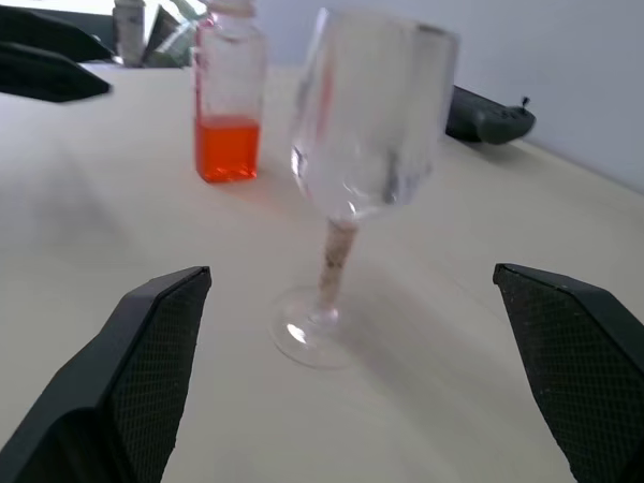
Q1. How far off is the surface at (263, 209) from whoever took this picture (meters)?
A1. Approx. 0.368m

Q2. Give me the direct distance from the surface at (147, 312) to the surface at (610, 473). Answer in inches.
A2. Approx. 3.1in

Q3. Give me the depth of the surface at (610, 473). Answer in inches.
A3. Approx. 2.6in

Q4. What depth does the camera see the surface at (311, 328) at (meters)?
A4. Approx. 0.261m

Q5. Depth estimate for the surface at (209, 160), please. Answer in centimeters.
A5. Approx. 37.4cm

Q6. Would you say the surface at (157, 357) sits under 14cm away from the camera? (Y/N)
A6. Y

